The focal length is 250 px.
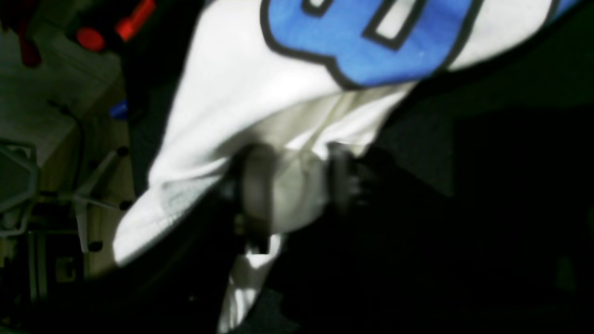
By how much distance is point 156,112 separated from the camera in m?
0.197

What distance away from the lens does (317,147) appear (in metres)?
0.096

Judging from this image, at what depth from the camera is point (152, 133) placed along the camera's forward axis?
19.5 centimetres

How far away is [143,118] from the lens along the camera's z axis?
8.11 inches

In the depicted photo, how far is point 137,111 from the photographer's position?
0.698 feet
